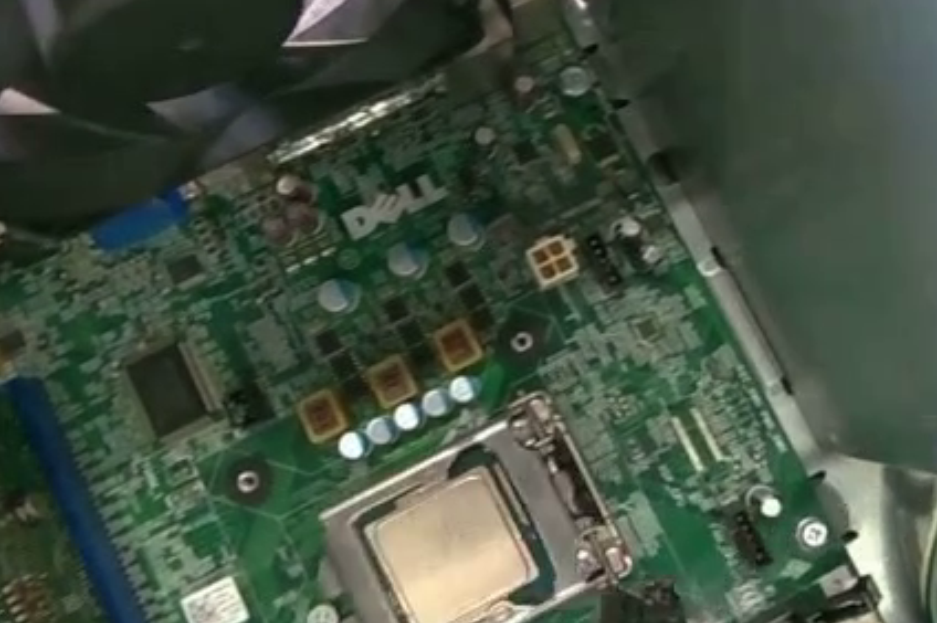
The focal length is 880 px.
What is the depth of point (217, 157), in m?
0.17
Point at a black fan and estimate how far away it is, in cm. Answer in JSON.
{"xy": [100, 34], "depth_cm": 11.8}
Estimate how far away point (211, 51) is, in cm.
13.6
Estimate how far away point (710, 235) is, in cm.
23.8
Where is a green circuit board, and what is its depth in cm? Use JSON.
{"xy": [474, 228], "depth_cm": 22.1}
